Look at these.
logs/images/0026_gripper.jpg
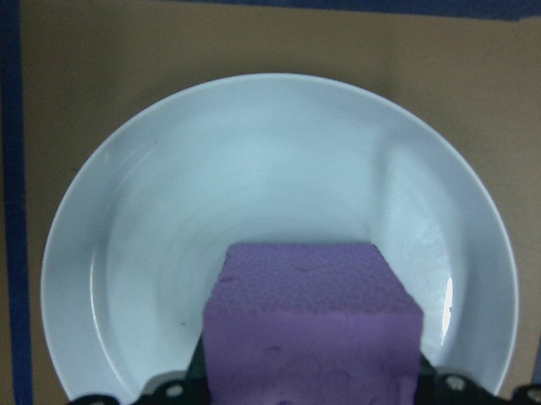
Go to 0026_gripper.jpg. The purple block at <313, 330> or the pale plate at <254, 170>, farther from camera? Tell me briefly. the pale plate
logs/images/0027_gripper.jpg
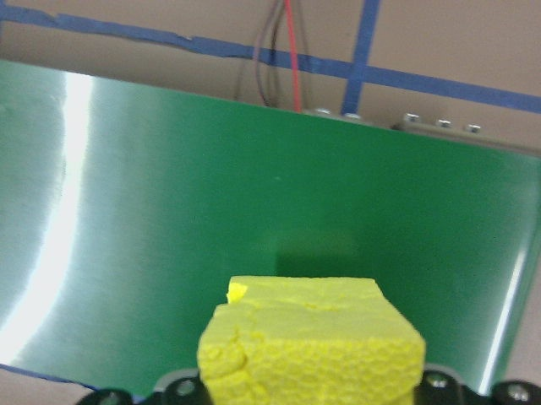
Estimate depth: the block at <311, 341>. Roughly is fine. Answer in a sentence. The block at <311, 341> sits about 4 inches away.
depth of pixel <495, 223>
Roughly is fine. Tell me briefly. Approximately 7 inches.
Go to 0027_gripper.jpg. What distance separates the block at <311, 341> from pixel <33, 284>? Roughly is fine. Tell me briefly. Straight line: 6 inches.
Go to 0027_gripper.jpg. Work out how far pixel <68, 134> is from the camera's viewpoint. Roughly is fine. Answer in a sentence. The depth is 7 inches.
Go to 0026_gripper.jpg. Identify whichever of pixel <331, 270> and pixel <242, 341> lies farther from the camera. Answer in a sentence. That would be pixel <331, 270>.
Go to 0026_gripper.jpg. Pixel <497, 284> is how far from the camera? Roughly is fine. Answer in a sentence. It's roughly 6 inches from the lens.
